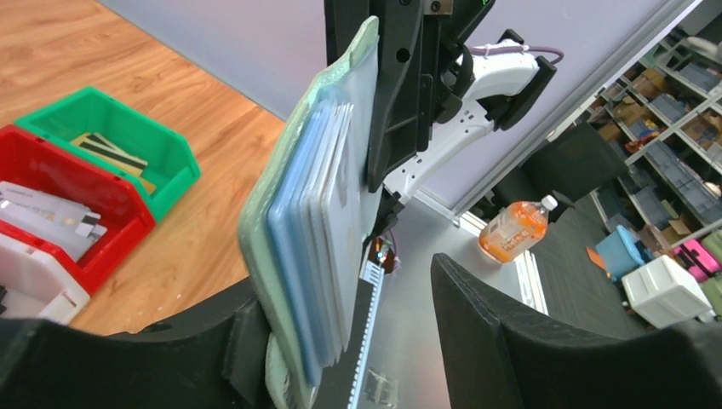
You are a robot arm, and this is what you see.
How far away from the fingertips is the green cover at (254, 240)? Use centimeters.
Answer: 7.6
